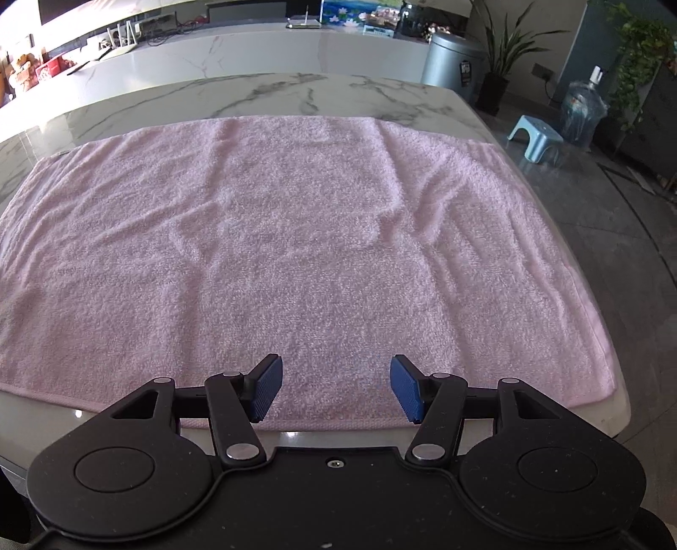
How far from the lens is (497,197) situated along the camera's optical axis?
0.304m

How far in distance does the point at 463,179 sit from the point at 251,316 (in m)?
0.262

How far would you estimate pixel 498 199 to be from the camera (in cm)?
30.2

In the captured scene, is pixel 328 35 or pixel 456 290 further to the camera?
pixel 328 35

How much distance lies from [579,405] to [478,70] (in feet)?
4.517

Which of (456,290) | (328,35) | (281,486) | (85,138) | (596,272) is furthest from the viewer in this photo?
(328,35)

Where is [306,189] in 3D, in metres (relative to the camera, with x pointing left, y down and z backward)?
(0.027, -0.085, -0.277)

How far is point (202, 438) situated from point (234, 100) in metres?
0.425

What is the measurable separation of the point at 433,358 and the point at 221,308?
144 mm

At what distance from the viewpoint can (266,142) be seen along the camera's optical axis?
316mm

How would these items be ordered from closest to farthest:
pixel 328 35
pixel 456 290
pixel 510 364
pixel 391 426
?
pixel 391 426, pixel 510 364, pixel 456 290, pixel 328 35

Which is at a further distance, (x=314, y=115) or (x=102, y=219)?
(x=314, y=115)

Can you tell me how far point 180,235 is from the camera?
0.232 m

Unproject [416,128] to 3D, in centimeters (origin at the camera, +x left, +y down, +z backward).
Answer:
(-10.5, -20.2, -37.0)

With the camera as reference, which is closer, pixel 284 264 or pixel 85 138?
pixel 284 264

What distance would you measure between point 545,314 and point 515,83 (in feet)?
6.726

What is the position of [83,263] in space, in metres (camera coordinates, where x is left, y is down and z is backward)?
(0.219, -0.017, -0.210)

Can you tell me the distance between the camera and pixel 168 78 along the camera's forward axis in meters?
1.127

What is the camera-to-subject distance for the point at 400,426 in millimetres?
170

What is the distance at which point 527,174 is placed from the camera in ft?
3.633

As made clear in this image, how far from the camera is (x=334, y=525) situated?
0.128ft

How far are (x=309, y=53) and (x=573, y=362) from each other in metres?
1.488

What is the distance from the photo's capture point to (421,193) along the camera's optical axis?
290 mm
